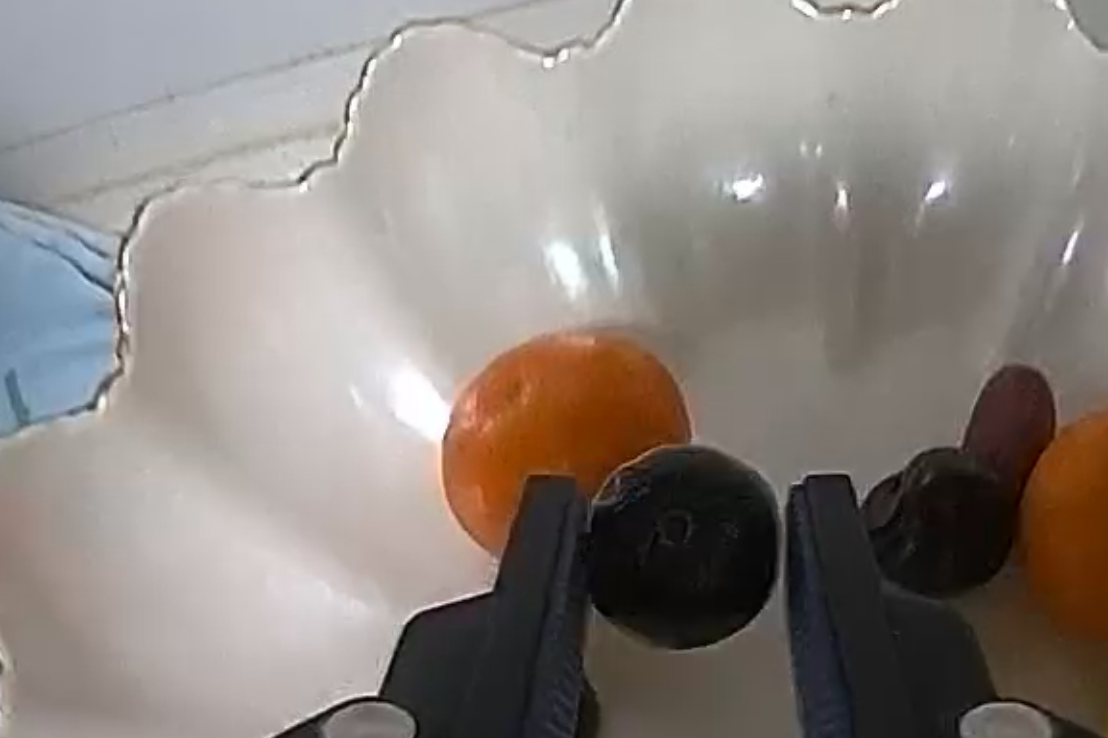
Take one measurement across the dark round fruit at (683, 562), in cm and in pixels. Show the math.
Actual size ≈ 2.2 cm
Edge pixels: (683, 444), (683, 650)
Size in pixels = 650 - 444 = 206 px
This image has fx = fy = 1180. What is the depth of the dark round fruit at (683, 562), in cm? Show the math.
Distance = focal length * actual size / size in pixels = 1180 * 2.2 / 206 = 12.6 cm
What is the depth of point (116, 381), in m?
0.19
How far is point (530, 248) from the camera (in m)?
0.24
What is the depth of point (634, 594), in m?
0.12
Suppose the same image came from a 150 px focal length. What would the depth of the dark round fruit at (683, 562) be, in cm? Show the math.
Distance = focal length * actual size / size in pixels = 150 * 2.2 / 206 = 1.6 cm
